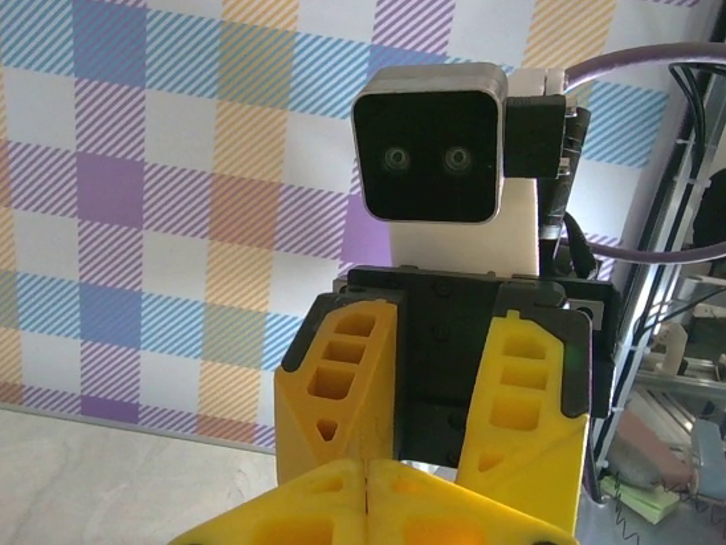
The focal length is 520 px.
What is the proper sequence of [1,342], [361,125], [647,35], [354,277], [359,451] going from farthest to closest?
1. [1,342]
2. [647,35]
3. [354,277]
4. [361,125]
5. [359,451]

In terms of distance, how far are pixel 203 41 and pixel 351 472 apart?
638mm

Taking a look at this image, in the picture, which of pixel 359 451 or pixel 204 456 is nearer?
pixel 359 451

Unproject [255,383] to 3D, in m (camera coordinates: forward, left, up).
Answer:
(0.740, 0.155, -0.160)

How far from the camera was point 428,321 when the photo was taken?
0.555 feet

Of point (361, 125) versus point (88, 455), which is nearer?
point (361, 125)

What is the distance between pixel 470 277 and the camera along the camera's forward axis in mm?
165

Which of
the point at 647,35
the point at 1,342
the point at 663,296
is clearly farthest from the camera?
the point at 1,342

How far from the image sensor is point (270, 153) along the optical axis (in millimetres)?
650

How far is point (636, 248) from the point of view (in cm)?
65.0

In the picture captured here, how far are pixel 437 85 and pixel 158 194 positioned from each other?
1.987 feet

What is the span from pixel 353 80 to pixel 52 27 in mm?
361

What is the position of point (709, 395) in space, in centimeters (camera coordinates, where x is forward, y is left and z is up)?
(105.9, -71.8, -25.5)

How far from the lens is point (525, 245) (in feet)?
0.565

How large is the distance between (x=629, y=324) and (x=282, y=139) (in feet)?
1.606

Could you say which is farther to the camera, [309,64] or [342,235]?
[342,235]

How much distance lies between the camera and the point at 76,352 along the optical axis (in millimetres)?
740

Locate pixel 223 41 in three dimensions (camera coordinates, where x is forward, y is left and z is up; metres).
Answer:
(0.614, 0.163, 0.269)

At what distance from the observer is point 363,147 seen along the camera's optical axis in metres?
0.154

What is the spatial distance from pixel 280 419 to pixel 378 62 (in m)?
0.564

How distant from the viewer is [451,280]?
0.165 metres

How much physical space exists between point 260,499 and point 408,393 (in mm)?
107

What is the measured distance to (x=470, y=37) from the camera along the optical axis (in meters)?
0.600
